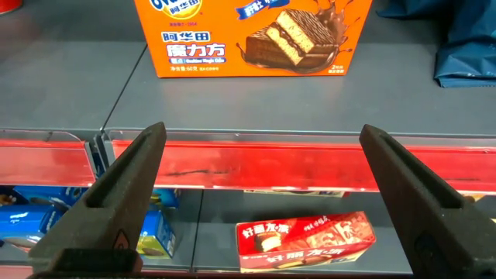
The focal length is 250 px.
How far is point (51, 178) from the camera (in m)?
0.208
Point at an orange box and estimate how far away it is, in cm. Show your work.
Location: (248, 36)
Opposite edges: (146, 39), (358, 39)
Size in the image = 358 - 146 = 212 px
True size ≈ 17.4 cm
Distance = focal length * true size / size in the image = 250 * 17.4 / 212 = 20.5 cm
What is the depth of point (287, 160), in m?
0.194
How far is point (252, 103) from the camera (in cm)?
21.2
